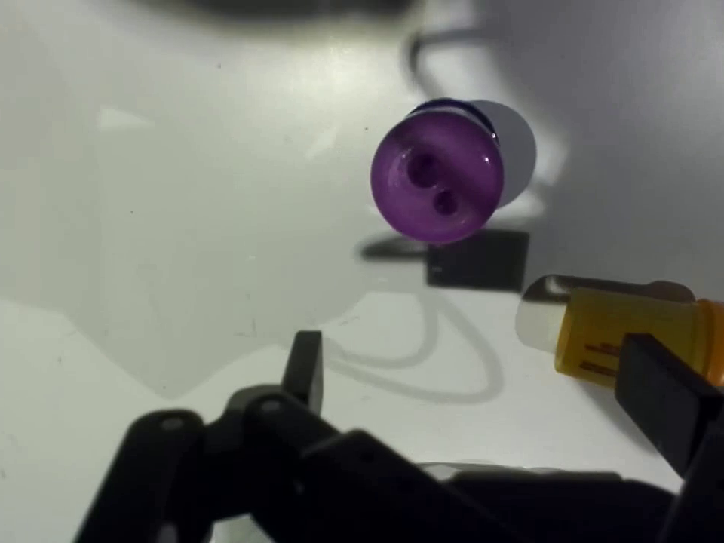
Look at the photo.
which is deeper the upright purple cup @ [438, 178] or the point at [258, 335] point at [258, 335]
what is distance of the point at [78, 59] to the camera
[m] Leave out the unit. 0.257
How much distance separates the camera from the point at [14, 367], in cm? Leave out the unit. 33.6
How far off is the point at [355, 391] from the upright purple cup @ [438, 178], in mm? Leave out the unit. 149
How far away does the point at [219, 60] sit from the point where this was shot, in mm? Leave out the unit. 244
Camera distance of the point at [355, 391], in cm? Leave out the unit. 29.3
